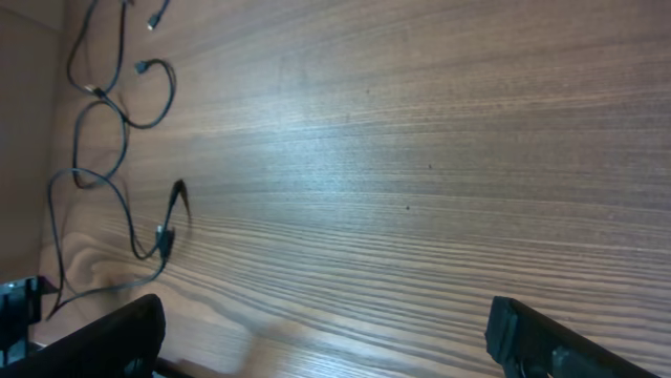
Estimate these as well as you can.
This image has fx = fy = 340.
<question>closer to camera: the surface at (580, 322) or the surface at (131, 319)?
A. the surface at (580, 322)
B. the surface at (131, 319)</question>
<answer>B.</answer>
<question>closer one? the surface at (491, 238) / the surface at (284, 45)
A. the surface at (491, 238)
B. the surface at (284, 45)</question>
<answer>A.</answer>
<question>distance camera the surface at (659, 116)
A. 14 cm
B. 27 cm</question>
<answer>B.</answer>
